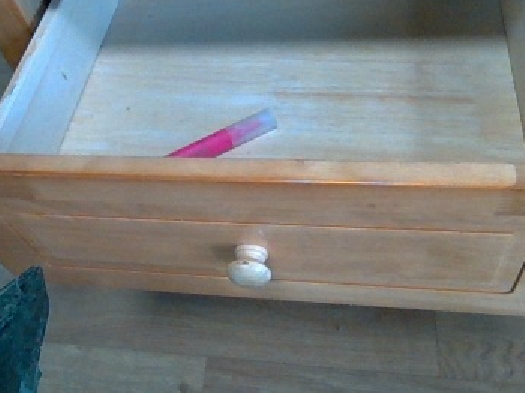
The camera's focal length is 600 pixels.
> How far are the pincers' tips from the open honey-wood drawer at (x=278, y=174)? Round it.
17 cm
